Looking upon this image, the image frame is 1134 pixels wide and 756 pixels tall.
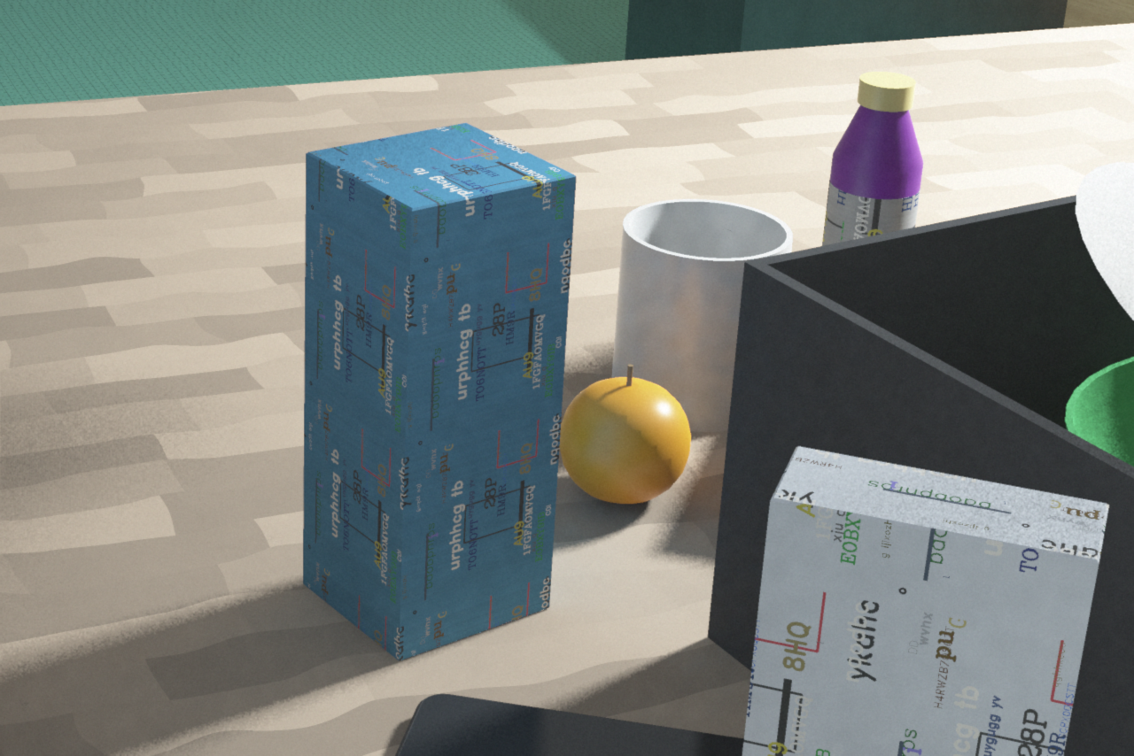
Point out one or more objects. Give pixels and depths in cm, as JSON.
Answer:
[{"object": "box", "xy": [433, 381], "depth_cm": 83.2}]

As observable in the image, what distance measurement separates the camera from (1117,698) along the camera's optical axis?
2.333ft

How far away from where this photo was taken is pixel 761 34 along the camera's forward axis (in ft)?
10.99

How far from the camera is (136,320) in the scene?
1.17m

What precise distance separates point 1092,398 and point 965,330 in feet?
0.21

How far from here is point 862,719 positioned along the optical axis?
0.65 meters

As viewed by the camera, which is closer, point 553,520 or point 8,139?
point 553,520

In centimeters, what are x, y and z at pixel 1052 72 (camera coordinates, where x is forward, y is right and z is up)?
(170.9, 38.4, 24.2)

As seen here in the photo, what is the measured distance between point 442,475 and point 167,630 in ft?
0.45

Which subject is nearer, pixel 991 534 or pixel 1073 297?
pixel 991 534

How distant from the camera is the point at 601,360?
3.798ft

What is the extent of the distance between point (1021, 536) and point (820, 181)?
84.1 centimetres

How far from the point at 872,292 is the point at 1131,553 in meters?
0.21

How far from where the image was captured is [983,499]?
2.092 feet

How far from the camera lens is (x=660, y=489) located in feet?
3.27

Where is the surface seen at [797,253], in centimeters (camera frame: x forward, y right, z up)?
(84.8, 9.0, 4.9)

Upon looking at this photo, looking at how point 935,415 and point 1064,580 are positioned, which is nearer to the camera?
point 1064,580

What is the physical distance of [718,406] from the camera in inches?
42.55
